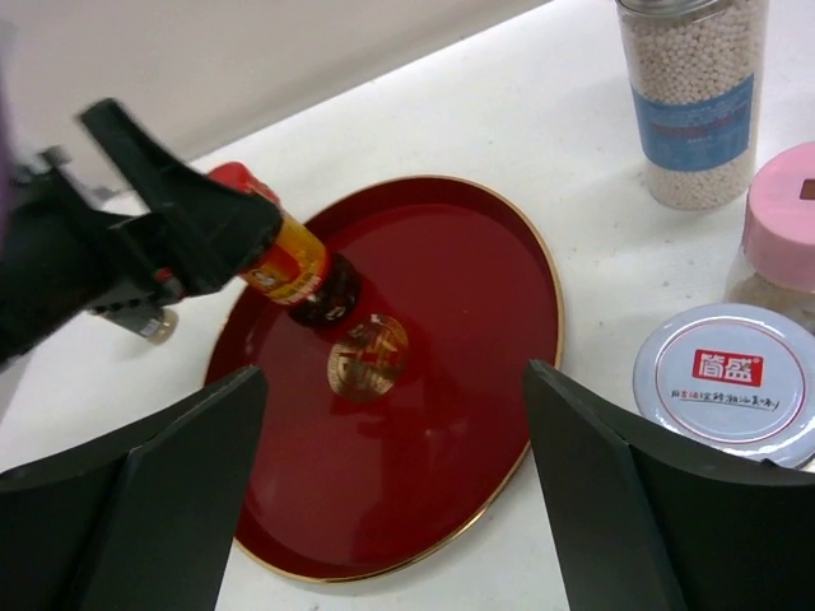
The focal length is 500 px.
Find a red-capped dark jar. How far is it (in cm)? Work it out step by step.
Position in the image: (307, 279)
Edges: (245, 279), (299, 221)
Apparent size = sqrt((299 - 245)**2 + (279 - 221)**2) = 79 px
Actual size ~ 5.7 cm
Depth = focal length * actual size / apparent size = 500 * 5.7 / 79 = 36.1 cm
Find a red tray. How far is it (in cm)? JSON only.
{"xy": [369, 476], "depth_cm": 32.5}
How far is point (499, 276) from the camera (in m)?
0.350
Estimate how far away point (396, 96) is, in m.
0.523
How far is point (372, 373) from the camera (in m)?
0.365
